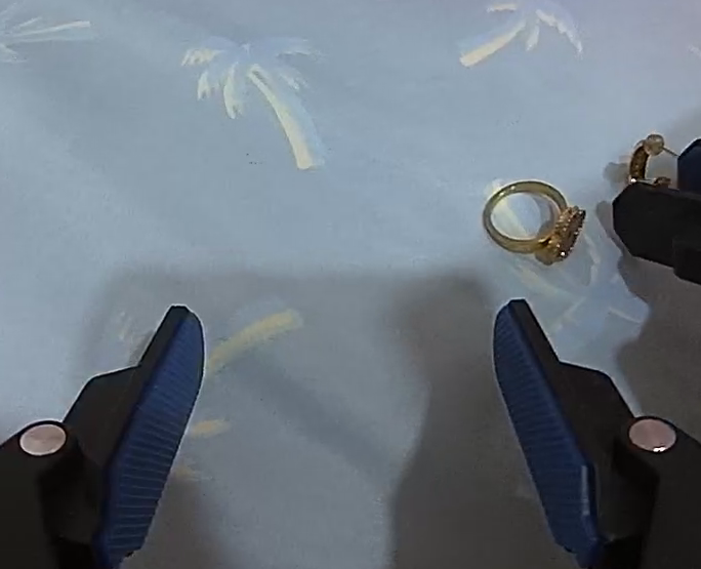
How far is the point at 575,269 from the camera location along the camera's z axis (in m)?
0.15

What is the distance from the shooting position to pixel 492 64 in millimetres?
178

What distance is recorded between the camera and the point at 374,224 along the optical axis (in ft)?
0.50

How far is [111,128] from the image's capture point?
0.16 metres

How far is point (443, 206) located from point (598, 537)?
99 millimetres

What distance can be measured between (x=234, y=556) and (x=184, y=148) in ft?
0.34

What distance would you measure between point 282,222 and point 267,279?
0.02m

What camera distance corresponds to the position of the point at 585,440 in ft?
0.27

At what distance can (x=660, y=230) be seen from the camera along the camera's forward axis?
13.1 cm

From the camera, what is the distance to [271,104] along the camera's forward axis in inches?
6.61

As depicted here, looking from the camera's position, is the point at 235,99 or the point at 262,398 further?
the point at 235,99

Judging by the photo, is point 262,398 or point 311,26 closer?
point 262,398

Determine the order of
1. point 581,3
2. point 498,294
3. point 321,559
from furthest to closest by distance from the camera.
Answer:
point 581,3 > point 498,294 > point 321,559

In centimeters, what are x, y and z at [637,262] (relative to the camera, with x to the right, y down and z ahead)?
(7.2, -0.3, 14.7)

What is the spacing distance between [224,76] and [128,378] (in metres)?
0.11

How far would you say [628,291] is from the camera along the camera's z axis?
0.469 feet

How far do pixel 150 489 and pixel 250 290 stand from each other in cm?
6.1

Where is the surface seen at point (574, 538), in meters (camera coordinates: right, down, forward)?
(0.029, 0.035, 0.076)

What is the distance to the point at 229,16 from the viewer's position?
0.609 ft

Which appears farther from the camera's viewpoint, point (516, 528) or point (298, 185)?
point (298, 185)

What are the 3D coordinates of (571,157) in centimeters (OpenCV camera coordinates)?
(6.0, -3.3, 16.1)

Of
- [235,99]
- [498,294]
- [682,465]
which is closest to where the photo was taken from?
[682,465]
